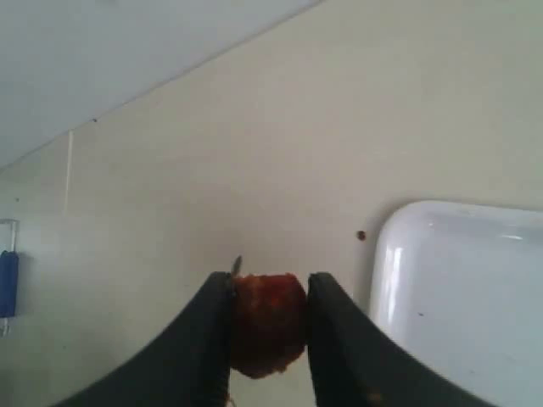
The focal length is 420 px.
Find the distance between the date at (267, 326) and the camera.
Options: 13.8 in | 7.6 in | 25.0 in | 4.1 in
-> 4.1 in
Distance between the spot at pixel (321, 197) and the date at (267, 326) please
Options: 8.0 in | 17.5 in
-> 8.0 in
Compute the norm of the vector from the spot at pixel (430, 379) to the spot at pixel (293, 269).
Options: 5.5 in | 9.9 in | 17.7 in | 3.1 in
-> 9.9 in
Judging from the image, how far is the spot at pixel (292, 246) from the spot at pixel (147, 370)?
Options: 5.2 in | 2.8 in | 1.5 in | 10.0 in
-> 10.0 in
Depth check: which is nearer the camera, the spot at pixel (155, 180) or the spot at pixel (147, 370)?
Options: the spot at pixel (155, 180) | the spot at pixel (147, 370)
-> the spot at pixel (147, 370)
